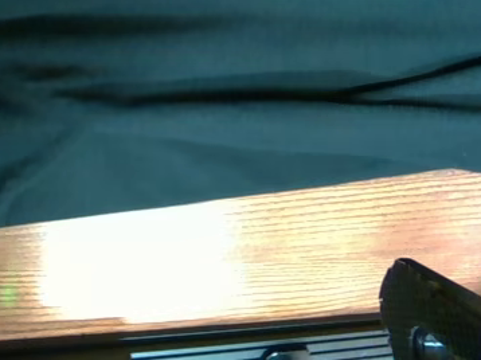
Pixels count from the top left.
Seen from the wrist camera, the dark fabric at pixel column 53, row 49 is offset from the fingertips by 6.3 centimeters left.
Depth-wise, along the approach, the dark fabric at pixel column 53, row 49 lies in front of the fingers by 13.9 centimeters.
